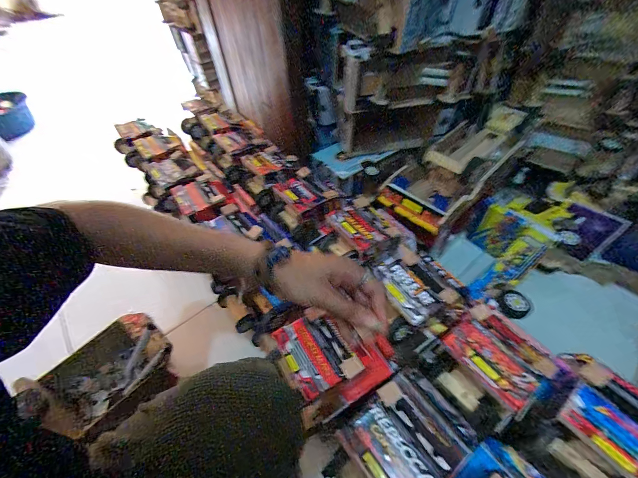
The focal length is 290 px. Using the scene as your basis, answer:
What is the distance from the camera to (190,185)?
608 millimetres

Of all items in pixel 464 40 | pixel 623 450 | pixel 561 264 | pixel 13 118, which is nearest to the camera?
pixel 623 450

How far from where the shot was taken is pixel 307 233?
61.3cm

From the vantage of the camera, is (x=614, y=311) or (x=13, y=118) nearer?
(x=614, y=311)

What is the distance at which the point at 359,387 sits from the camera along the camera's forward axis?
420mm

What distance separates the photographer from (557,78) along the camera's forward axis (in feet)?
2.395

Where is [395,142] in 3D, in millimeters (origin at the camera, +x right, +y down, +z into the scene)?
(200, -251, 764)

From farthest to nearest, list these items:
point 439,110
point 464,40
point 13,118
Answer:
point 13,118 > point 439,110 > point 464,40

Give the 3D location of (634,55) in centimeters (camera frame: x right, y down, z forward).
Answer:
(68.3, -39.6, 63.4)

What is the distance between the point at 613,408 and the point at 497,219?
51.8 centimetres

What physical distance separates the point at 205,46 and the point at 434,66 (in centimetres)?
92.7

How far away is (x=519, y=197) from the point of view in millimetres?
779

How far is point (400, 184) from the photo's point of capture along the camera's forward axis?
65.2cm

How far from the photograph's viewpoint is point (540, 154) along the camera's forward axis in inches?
32.41

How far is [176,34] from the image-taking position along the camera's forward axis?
1.146 metres

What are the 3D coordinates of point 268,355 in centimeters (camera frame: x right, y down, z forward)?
(-6.5, 15.0, 37.8)

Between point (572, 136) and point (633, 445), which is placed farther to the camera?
point (572, 136)

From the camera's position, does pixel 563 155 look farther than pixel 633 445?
Yes

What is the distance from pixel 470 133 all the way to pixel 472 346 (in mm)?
585

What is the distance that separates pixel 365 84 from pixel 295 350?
554mm

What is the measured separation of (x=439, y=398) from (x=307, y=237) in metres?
0.363

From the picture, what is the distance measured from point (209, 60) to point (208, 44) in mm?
63

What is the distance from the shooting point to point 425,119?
0.722 meters
